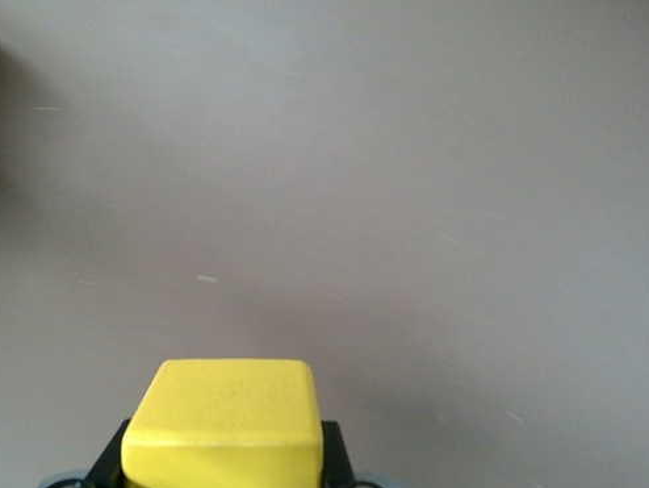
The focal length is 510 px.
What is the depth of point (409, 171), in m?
0.380
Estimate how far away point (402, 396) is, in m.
0.407
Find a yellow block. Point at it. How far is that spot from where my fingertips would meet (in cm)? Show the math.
Where the fingertips would meet: pixel (233, 449), depth ~ 16.4 cm
Yellow block: pixel (221, 449), depth ~ 12.3 cm
Ahead = object depth - fingertip depth = 12.3 - 16.4 = -4.1 cm
Right of the fingertips ~ 0.0 cm
Down from the fingertips ~ -1.5 cm
Distance = sqrt(ahead**2 + right**2 + down**2) = sqrt((-4.1)**2 + 0.0**2 + (-1.5)**2) = 4.4 cm
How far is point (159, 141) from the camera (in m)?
0.402
